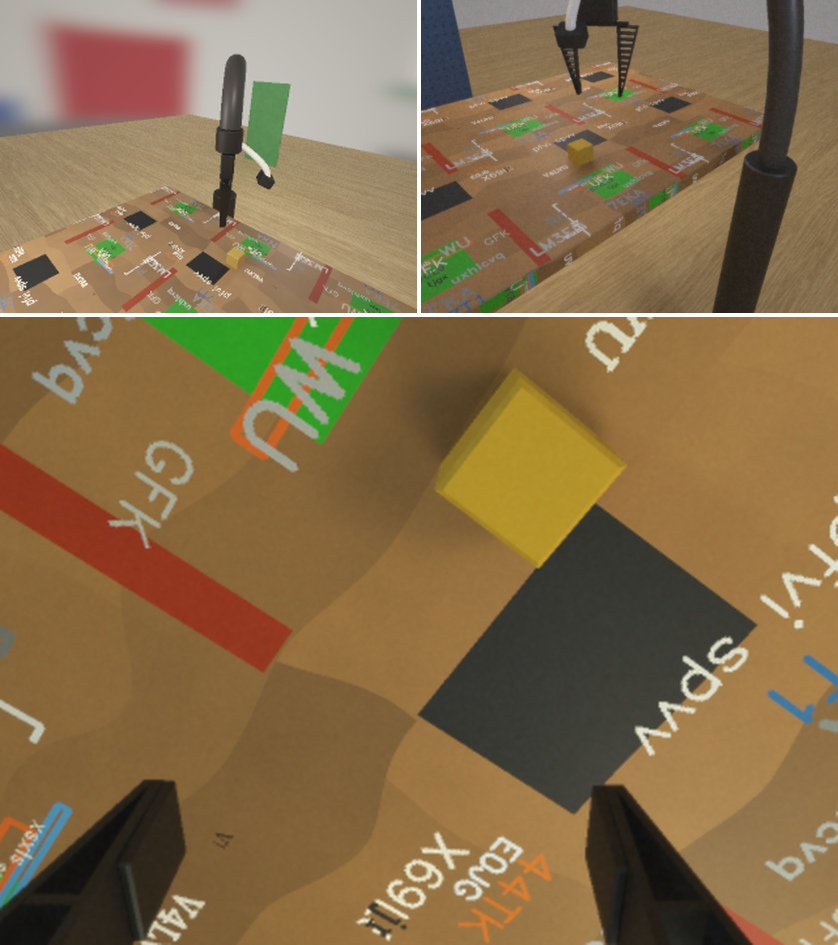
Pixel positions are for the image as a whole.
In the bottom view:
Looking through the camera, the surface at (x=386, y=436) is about 21.9 centimetres away.
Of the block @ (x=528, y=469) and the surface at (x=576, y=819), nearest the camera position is the block @ (x=528, y=469).
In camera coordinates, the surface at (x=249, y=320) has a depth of 20.9 centimetres.
